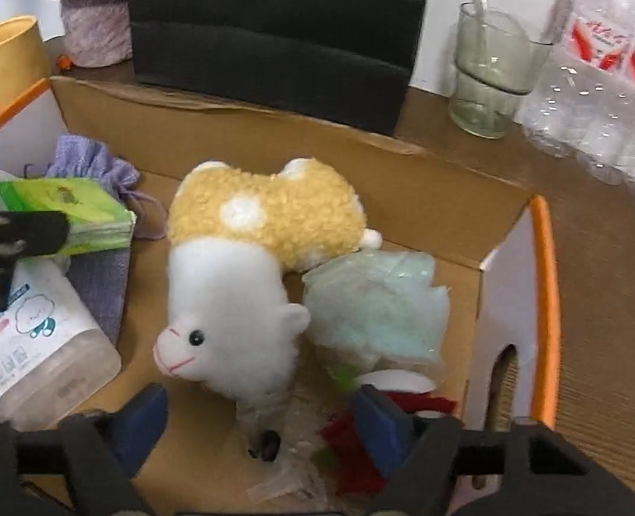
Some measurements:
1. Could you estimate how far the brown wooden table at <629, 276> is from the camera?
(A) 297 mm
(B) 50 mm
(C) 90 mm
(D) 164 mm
A
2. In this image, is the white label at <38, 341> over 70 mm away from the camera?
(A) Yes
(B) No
A
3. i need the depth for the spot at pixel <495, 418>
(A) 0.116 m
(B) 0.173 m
B
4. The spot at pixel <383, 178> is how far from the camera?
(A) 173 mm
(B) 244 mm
B
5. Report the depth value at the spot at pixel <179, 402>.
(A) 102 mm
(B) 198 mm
B
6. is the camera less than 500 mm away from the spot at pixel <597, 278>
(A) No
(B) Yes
B
